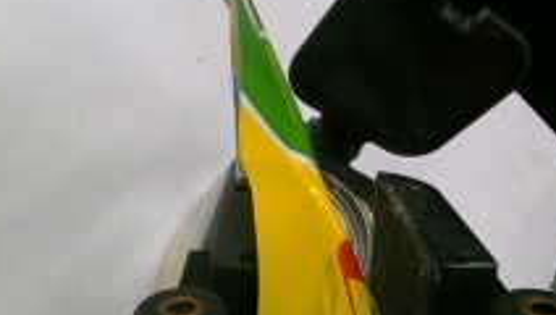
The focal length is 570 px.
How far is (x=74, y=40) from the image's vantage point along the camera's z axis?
12.13 inches

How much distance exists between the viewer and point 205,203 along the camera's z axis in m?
0.290

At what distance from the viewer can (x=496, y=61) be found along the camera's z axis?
207 mm

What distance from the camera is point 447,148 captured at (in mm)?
404

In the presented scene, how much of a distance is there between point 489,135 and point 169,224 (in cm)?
26.2

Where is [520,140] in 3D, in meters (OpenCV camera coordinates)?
(0.187, -0.013, 0.444)

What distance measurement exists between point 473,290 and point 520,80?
15.4cm

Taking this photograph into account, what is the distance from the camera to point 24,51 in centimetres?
29.3

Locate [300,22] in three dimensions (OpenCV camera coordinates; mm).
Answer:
(15, -90, 392)

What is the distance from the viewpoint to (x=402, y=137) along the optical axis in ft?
0.798

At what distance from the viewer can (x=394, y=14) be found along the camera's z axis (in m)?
0.205

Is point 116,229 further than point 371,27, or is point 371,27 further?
point 116,229

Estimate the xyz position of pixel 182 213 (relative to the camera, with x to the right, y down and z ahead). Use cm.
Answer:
(-5.0, 2.9, 29.3)

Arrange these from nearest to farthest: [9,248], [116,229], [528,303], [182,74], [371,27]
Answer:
[528,303] → [371,27] → [9,248] → [116,229] → [182,74]

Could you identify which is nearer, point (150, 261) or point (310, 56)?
point (310, 56)

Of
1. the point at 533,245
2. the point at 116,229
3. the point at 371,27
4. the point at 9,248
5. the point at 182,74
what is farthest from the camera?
the point at 533,245

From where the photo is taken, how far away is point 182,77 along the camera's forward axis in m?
0.329

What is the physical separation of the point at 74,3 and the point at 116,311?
17.0 centimetres

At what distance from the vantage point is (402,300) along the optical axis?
0.286 ft

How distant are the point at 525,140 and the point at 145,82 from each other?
0.297m

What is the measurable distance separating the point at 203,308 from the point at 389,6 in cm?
15.6

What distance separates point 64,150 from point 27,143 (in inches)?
0.67

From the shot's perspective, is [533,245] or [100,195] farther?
[533,245]
